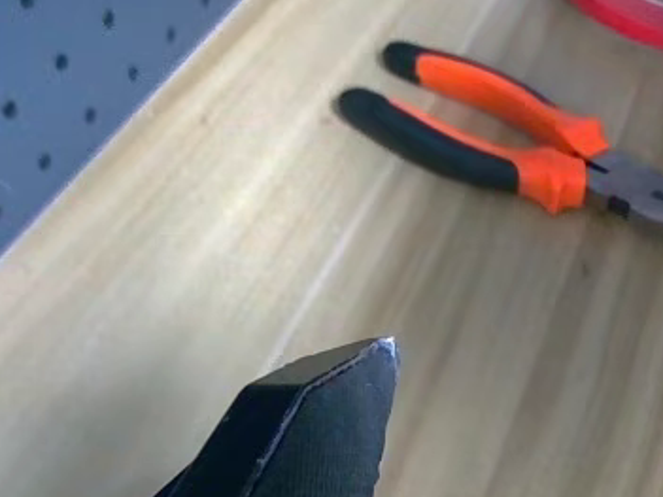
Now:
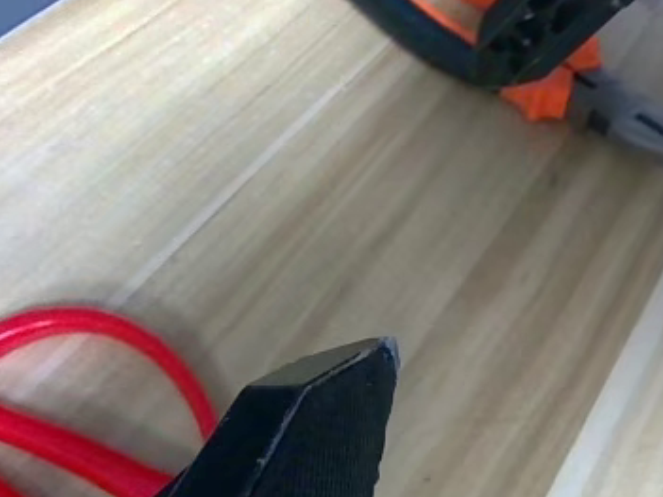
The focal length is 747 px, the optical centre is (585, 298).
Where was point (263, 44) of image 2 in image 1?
[279, 186]
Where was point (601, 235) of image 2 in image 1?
[642, 316]
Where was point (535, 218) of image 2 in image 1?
[577, 311]
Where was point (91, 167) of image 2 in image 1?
[142, 347]
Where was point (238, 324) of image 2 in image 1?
hidden
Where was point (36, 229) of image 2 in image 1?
[104, 423]
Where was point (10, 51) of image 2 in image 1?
[37, 243]
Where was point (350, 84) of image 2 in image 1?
[371, 210]
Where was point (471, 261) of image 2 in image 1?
[526, 368]
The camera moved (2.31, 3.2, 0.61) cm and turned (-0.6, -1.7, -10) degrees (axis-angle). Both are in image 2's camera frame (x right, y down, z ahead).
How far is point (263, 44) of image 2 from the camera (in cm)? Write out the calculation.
Match in image 1: (279, 186)
Lens distortion: small
Corrected for the turn = (279, 186) rotated by (0.6, 1.7, 10) degrees = (328, 130)
Disparity in y = 130 - 44 = 86 px
Pixels from centre = 130 - 298 = -168 px
Depth = (focal length * move down - pixels from centre * move ahead) / disparity = (747 * 3.2 - (-168) * 0.61) / 86 = (2390.4 - (-102.48)) / 86 = 2492.88 / 86 = 29.0 cm
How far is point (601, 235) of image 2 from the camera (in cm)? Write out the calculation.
Match in image 1: (642, 316)
Lens distortion: small
Corrected for the turn = (642, 316) rotated by (0.6, 1.7, 10) degrees = (661, 320)
Disparity in y = 320 - 235 = 85 px
Pixels from centre = 320 - 298 = 22 px
Depth = (focal length * move down - pixels from centre * move ahead) / disparity = (747 * 3.2 - 22 * 0.61) / 85 = (2390.4 - 13.42) / 85 = 2376.98 / 85 = 28.0 cm
